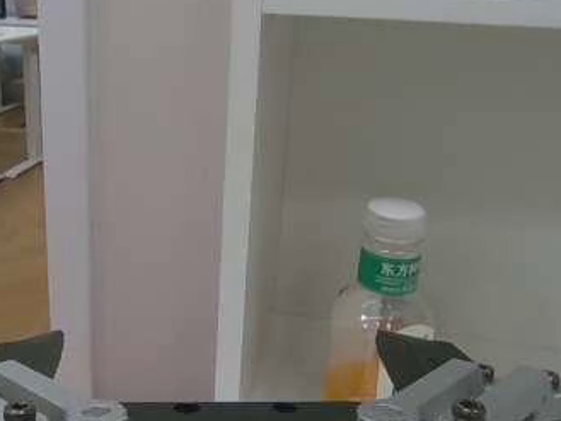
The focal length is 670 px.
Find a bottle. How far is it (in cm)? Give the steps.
Location: (382, 300)
Opposite edges: (337, 297), (422, 303)
Apparent span = sqrt((422 - 337)^2 + (303 - 297)^2) = 85 px
Real span ≈ 5.7 cm
Distance from the camera = focal length * real span / apparent span = 670 * 5.7 / 85 = 44.9 cm
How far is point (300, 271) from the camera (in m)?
0.701
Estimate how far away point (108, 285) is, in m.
0.778
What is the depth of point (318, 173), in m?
0.666
